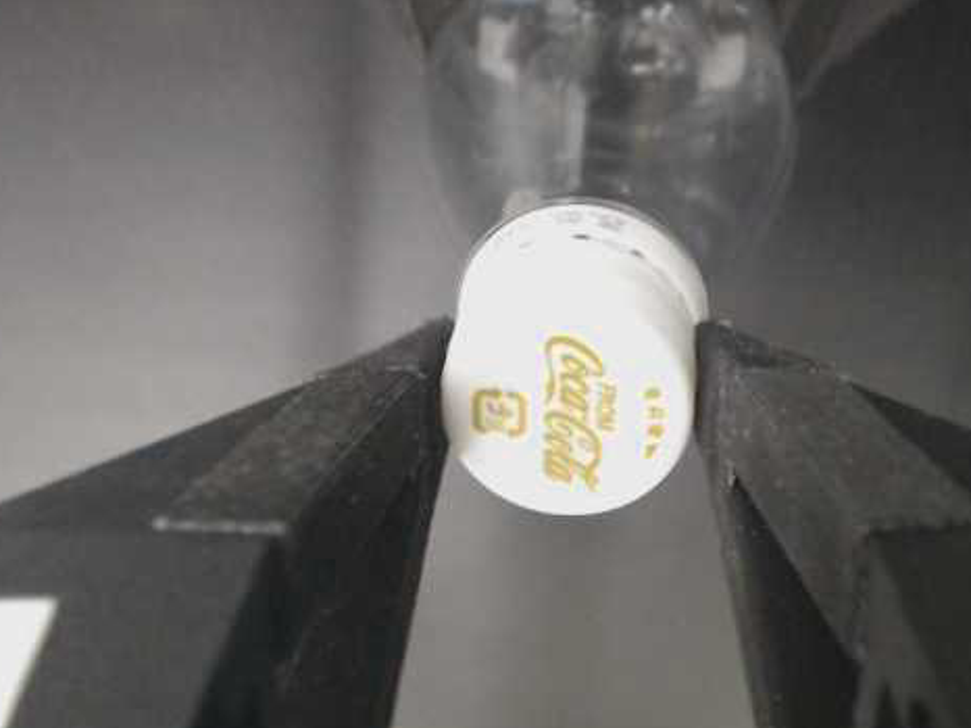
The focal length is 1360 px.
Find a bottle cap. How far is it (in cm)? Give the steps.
Location: (580, 297)
Edges: (551, 513), (594, 203)
Apparent span = √((594 − 551)² + (513 − 203)²) = 313 px
True span ≈ 4.2 cm
Depth = focal length × true span ÷ apparent span = 1360 × 4.2 ÷ 313 = 18.2 cm
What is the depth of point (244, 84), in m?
0.364
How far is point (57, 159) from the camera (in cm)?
37.9
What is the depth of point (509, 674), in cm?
45.2
